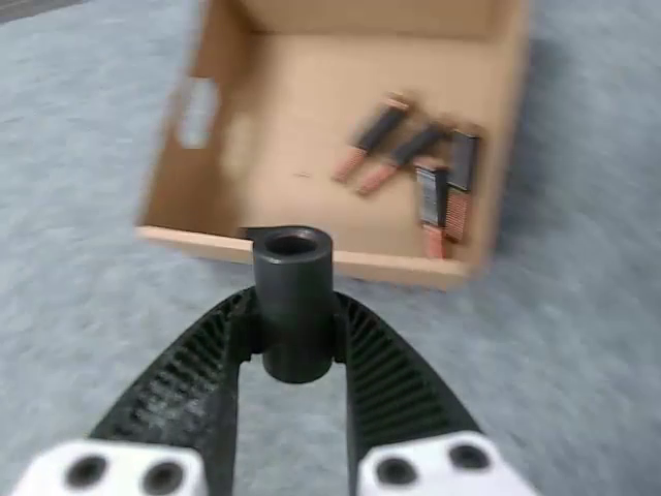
Input: Q: distance between the box near (x=191, y=166) and the surface at (x=283, y=107)?
[A] 4.7cm [B] 25.0cm [C] 8.2cm [D] 14.3cm
Output: [C] 8.2cm
Input: Relative to the camera, is the surface at (x=653, y=358) farther off than the box near (x=191, y=166)?
[A] No [B] Yes
Output: [A] No
Input: Okay, how far behind the surface at (x=615, y=339) does the surface at (x=45, y=222) sit?
[A] 17.5cm [B] 12.0cm
Output: [B] 12.0cm
Input: Compute the depth of the dark sleeve near (x=294, y=269) in camera coordinates.
[A] 5.3cm [B] 2.5cm [C] 1.2cm [D] 11.2cm
Output: [D] 11.2cm
Input: Less than 12cm between the lens and the surface at (x=602, y=93)?
[A] Yes [B] No
Output: [B] No
Input: dist the surface at (x=653, y=358) to the dark sleeve near (x=294, y=269)?
[A] 195.7cm [B] 24.4cm [C] 97.7cm [D] 48.8cm
Output: [B] 24.4cm
Input: Tell me how far into the scene the surface at (x=339, y=246) sits, measured from the camera.
[A] 31.4cm [B] 57.2cm
Output: [A] 31.4cm
Input: Need depth of the surface at (x=283, y=107) from the camera.
[A] 9.1cm [B] 4.7cm [C] 35.1cm [D] 17.9cm
Output: [C] 35.1cm
